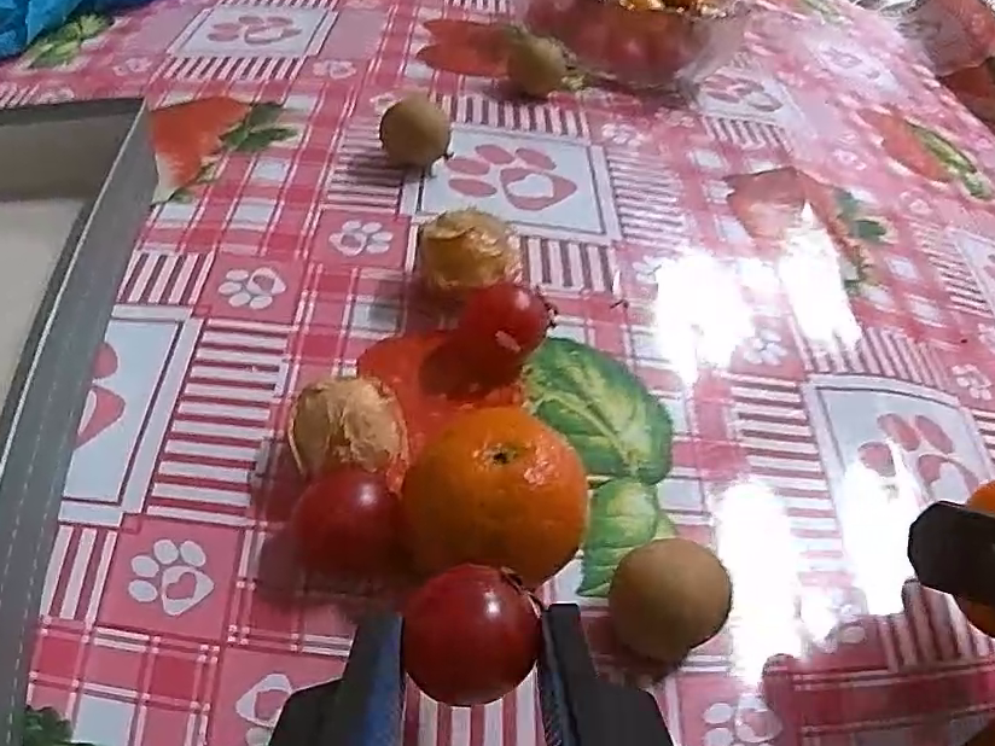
Query: Work out how far the small red tomato at (467, 621) is from the camera's viewpoint. Use inches. Reply in plain English.
Result: Along the camera's viewing axis, the small red tomato at (467, 621) is 4.5 inches out.
Query: gripper aperture needed for the red cherry tomato at (501, 326)? Use inches. Reply in plain English.
Result: The red cherry tomato at (501, 326) is roughly 0.8 inches across.
Query: How far does the small red tomato at (467, 621) sit from the red cherry tomato at (501, 326)? Use inches. Reply in plain English.
Result: The distance of the red cherry tomato at (501, 326) from the small red tomato at (467, 621) is about 3.7 inches.
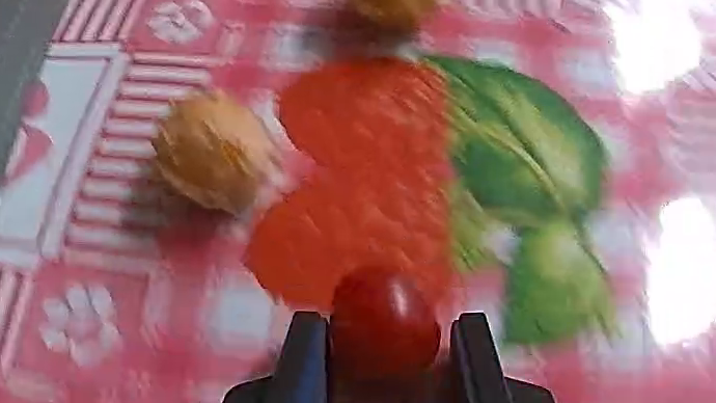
Query: Work out how far the cherry tomato at (386, 331) is from the camera's viewpoint. Use inches. Reply in plain English.
Result: Along the camera's viewing axis, the cherry tomato at (386, 331) is 4.5 inches out.
Query: gripper aperture needed for the cherry tomato at (386, 331)? Use inches. Reply in plain English.
Result: The cherry tomato at (386, 331) is roughly 0.8 inches across.
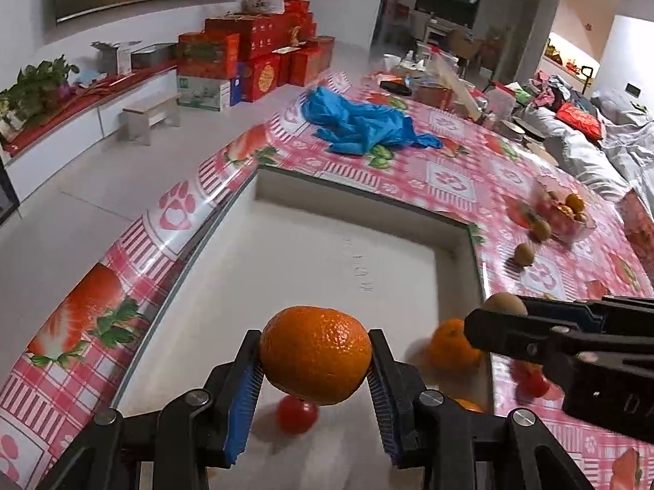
Query: Work out how far the cherry tomato at (296, 416) is from the camera's viewpoint. Use inches. Reply in plain English.
Result: Along the camera's viewing axis, the cherry tomato at (296, 416) is 6.1 inches out.
Query: gripper aperture needed for the mandarin at (316, 354)? Use inches. Reply in plain English.
Result: The mandarin at (316, 354) is roughly 1.4 inches across.
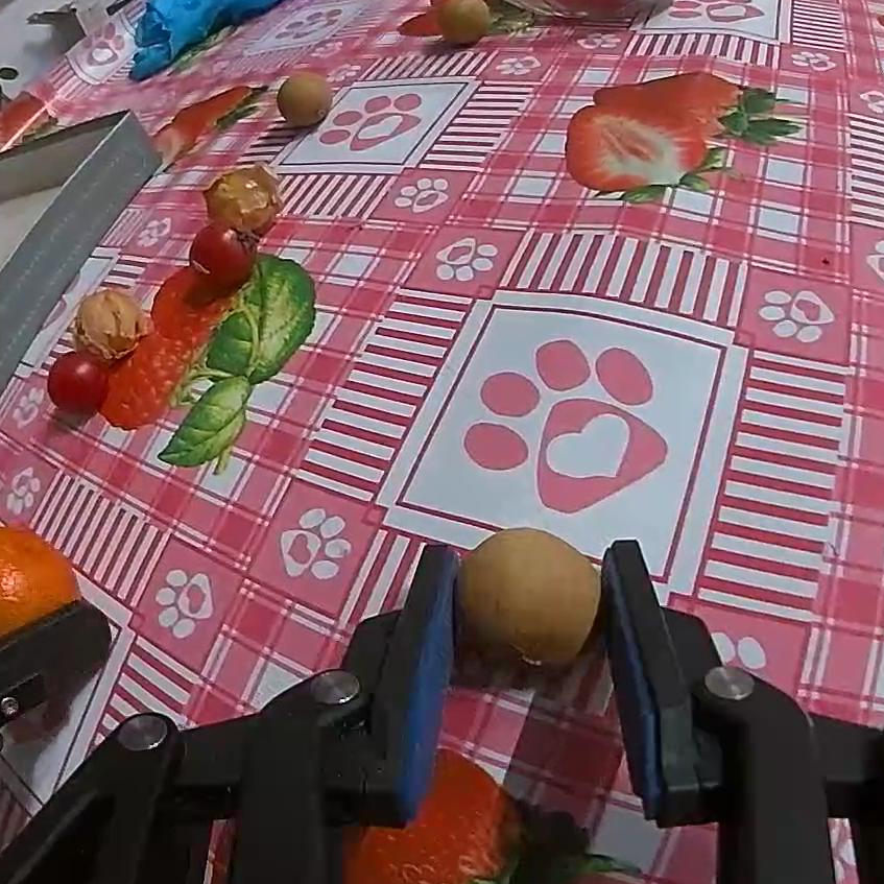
Query: Work out how far the big orange at (12, 578) is from the camera's viewpoint. Use inches. Reply in plain English.
Result: Along the camera's viewing axis, the big orange at (12, 578) is 4.7 inches out.
Query: gripper aperture needed for the small round brown longan at (528, 588)? Use inches. Reply in plain English.
Result: The small round brown longan at (528, 588) is roughly 1.0 inches across.
